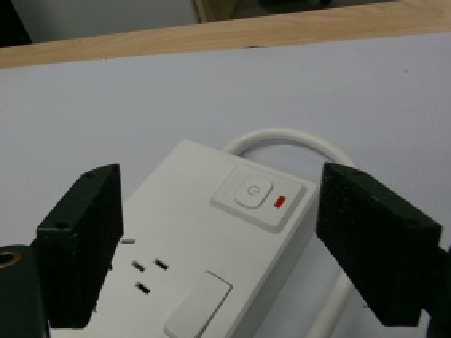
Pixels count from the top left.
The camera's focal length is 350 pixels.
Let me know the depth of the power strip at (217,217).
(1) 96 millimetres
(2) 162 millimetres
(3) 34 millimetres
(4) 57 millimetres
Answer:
(2)
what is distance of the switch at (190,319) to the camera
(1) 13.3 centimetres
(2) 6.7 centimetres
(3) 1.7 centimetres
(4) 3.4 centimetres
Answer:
(1)
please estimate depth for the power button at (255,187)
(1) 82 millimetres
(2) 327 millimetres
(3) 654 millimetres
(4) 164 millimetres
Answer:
(4)
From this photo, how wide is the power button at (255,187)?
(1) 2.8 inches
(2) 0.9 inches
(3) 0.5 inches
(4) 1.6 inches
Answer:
(3)
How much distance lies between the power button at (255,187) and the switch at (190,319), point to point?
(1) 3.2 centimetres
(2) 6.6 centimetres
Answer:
(2)
